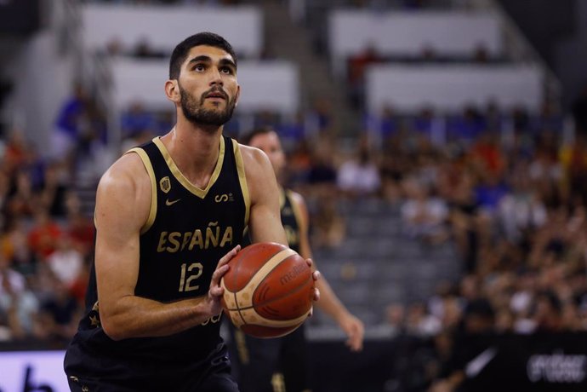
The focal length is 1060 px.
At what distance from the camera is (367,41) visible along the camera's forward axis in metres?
24.4

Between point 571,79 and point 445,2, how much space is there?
402 cm

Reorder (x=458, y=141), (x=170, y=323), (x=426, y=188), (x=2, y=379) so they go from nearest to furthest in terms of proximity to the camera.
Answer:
(x=170, y=323), (x=2, y=379), (x=426, y=188), (x=458, y=141)

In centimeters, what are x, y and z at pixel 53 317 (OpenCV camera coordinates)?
(-274, 138, 1213)

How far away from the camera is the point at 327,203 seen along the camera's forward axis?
1677 centimetres

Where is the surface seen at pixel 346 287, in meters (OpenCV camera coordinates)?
(0.83, 1.42, 16.50)

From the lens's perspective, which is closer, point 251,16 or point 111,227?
point 111,227

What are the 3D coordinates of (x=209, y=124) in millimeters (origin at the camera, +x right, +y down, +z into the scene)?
(-380, -322, 4824)

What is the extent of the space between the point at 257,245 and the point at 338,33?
20291 millimetres

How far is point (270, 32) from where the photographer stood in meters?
25.3

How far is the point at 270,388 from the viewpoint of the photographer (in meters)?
7.75

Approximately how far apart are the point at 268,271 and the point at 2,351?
4.88 m

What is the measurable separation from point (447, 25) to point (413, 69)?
2326mm

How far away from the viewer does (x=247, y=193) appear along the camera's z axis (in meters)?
5.11

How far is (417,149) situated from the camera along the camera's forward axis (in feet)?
63.7

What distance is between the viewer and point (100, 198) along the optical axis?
15.6 ft

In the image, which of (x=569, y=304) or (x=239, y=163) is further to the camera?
(x=569, y=304)

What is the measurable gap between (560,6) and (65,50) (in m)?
12.4

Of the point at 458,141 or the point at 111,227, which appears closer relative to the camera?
the point at 111,227

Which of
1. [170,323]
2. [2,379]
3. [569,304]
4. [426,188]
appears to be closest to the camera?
[170,323]

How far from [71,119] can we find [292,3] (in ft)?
32.4

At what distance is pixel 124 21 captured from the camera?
2223 centimetres

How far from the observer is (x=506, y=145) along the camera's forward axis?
21.4 metres
